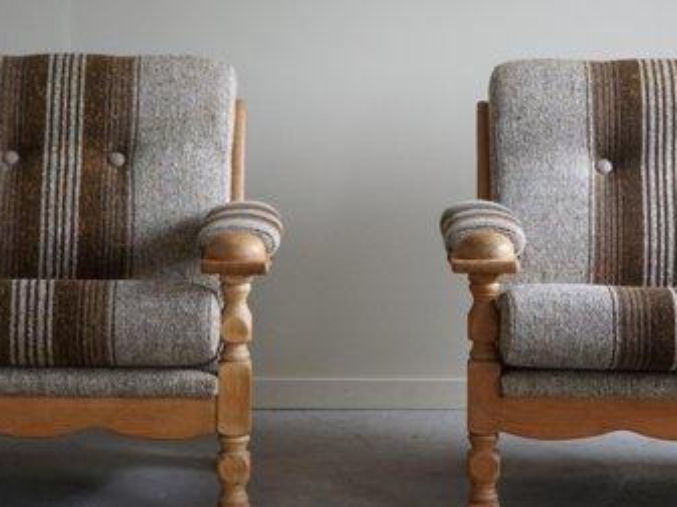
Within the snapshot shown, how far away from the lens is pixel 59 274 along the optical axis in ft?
9.47

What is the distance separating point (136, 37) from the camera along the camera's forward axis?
11.5ft

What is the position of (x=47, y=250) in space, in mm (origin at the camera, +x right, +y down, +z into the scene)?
(-604, -7, 2886)

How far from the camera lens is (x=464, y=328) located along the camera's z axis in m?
3.56

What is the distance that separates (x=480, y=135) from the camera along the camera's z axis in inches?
119

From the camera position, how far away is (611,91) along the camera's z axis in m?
2.96

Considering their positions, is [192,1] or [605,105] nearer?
[605,105]

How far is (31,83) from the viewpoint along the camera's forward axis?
2.98 metres

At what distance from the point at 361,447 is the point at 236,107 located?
0.83 meters

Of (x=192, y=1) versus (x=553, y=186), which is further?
(x=192, y=1)

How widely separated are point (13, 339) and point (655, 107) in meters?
1.42

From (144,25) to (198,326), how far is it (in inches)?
49.0

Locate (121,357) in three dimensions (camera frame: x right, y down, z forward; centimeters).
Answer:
(-39, 19, 250)

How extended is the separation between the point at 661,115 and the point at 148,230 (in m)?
1.12

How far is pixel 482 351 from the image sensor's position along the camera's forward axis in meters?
2.56

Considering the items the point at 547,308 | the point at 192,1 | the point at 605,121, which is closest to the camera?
the point at 547,308

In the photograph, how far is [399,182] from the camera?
3.53 metres

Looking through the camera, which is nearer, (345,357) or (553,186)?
(553,186)

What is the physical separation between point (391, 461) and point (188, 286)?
772 millimetres

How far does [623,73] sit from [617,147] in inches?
6.5

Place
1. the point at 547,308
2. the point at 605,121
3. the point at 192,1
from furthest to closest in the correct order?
the point at 192,1
the point at 605,121
the point at 547,308

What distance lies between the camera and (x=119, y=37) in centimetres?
350

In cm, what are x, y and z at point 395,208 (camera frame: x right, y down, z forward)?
(15, -12, 354)
